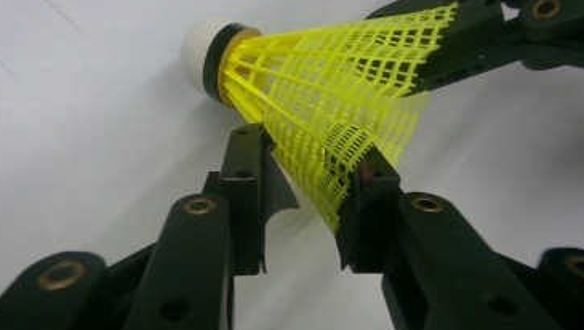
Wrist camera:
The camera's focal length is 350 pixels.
Depth comparison between the spot at pixel column 493, row 205 and the spot at pixel column 250, row 282: which is farther? Answer: The spot at pixel column 493, row 205 is farther.
What's the range from the camera to the spot at pixel column 181, row 217? Answer: It's about 0.069 m away.
is the spot at pixel column 87, row 188 behind the spot at pixel column 240, row 239 depth-wise
(yes/no) Answer: Yes
Guess how far the spot at pixel column 181, row 282 is from the lens. Answer: About 0.053 m from the camera.
What's the z-distance of the spot at pixel column 256, row 2 from the camera? Answer: The spot at pixel column 256, row 2 sits about 0.160 m away.
Judging from the image, how far is the spot at pixel column 256, row 2 from the spot at pixel column 250, row 282? Answer: Somewhere around 0.123 m.
